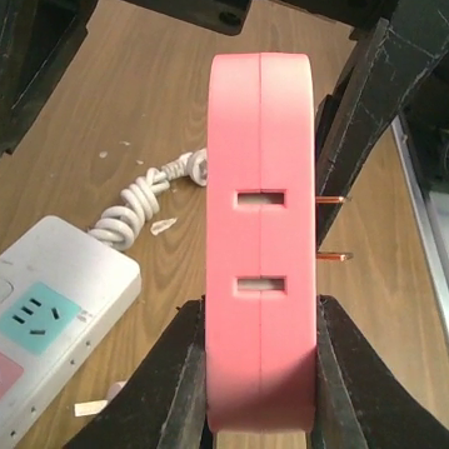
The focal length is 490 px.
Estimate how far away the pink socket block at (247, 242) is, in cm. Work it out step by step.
True size ≈ 1.6 cm
Edge pixels: (208, 242), (314, 242)
Size in pixels = 314 - 208 = 106 px
Depth = focal length · true size / size in pixels = 490 · 1.6 / 106 = 7.4 cm
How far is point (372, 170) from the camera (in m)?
0.46
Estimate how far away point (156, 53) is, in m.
0.54
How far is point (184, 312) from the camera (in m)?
0.09
